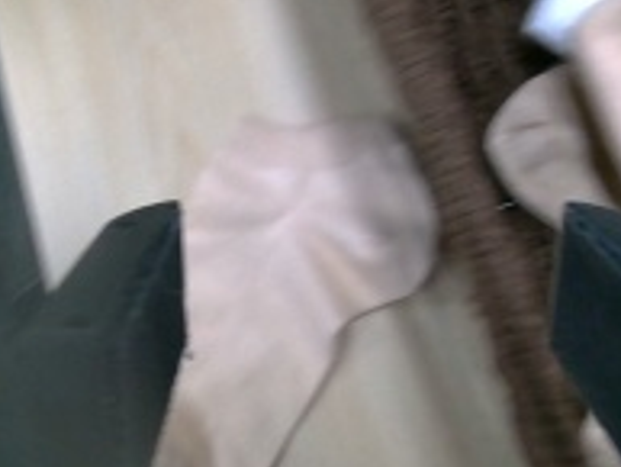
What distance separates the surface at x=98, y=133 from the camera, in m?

0.292 m

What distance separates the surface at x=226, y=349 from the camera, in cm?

26.4 cm

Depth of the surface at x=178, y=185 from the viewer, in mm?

281 mm

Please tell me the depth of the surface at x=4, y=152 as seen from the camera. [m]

0.391 m

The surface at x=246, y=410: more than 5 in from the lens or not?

yes

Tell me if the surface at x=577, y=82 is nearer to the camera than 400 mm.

yes

